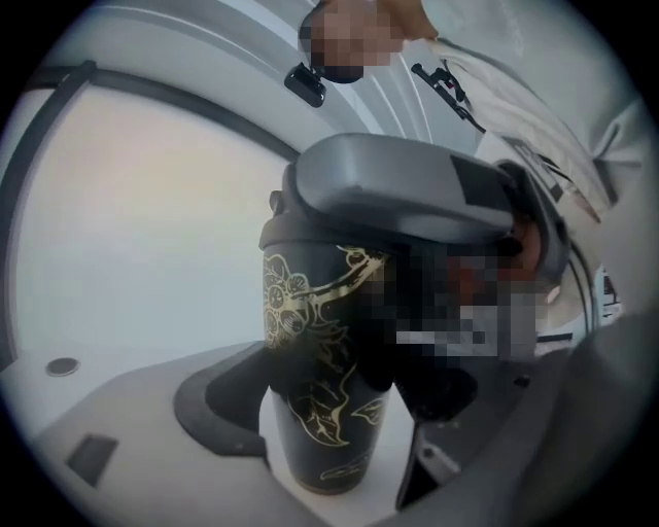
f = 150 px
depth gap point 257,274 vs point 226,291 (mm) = 135
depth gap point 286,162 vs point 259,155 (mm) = 163
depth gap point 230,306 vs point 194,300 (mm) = 123
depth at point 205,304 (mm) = 546
